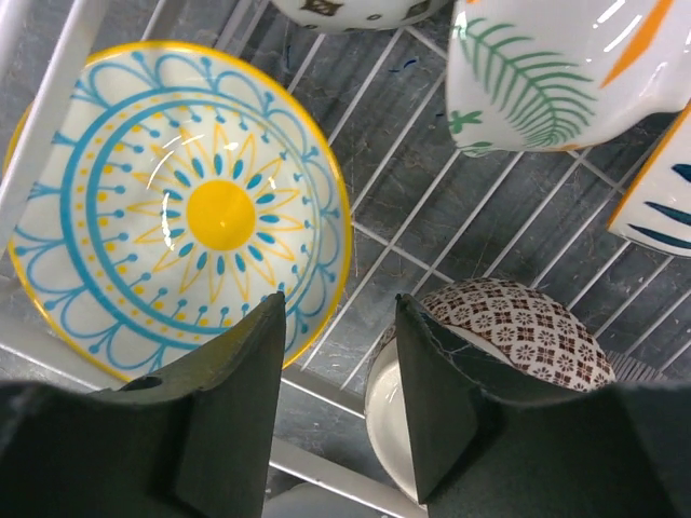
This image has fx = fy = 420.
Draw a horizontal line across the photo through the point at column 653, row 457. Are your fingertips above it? Yes.
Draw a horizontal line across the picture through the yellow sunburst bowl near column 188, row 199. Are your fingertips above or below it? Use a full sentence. The fingertips appear below the yellow sunburst bowl near column 188, row 199 in the picture.
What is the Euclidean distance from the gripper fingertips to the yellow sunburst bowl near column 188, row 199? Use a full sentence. Right now, the yellow sunburst bowl is 87 mm from the gripper tips.
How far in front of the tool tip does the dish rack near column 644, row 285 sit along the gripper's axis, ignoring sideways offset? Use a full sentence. Measured along the approach axis, the fingertips are short of the dish rack by 81 mm.
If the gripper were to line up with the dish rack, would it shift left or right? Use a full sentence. From the hand's current position, the dish rack is to the right.
